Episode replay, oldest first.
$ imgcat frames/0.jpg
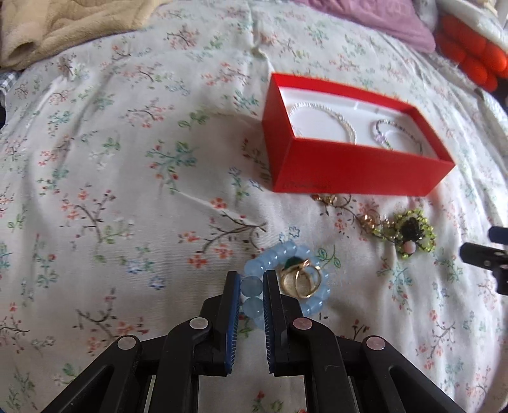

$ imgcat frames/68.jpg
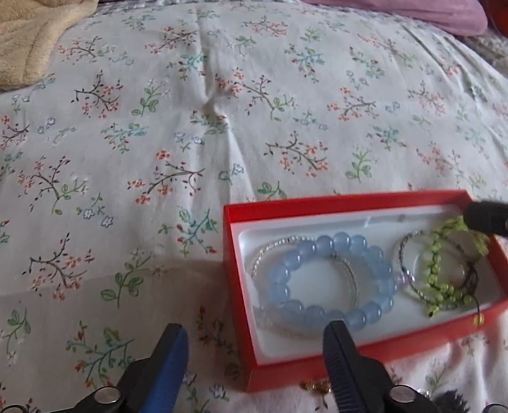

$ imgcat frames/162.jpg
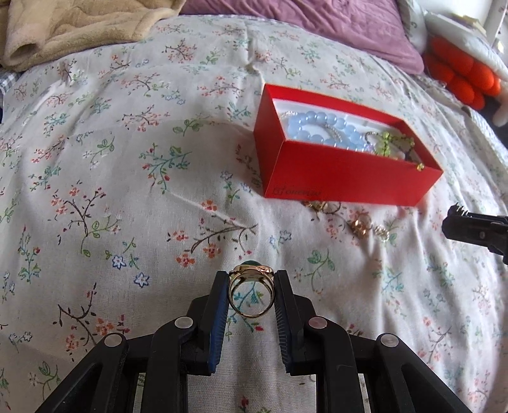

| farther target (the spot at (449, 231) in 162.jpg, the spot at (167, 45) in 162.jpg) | the spot at (167, 45) in 162.jpg |
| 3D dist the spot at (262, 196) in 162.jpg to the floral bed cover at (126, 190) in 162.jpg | 107 mm |
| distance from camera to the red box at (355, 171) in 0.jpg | 167 mm |
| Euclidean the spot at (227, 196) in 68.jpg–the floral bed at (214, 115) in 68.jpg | 100 mm |
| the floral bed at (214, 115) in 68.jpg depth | 308 mm |
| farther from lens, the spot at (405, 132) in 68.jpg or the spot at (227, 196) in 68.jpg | the spot at (405, 132) in 68.jpg |
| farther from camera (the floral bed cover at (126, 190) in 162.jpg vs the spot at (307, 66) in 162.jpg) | the spot at (307, 66) in 162.jpg |
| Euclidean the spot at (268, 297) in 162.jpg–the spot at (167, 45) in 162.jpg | 407 mm |
